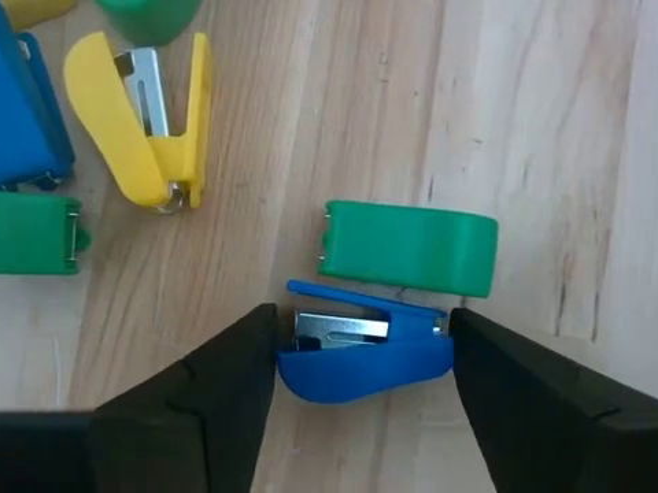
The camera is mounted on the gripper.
(1) Is there a small blue stapler in view? (yes/no)
Solution: Yes
(2) please estimate depth for the surface at [128, 219]
(Unit: millimeters) Just the number.
Solution: 109
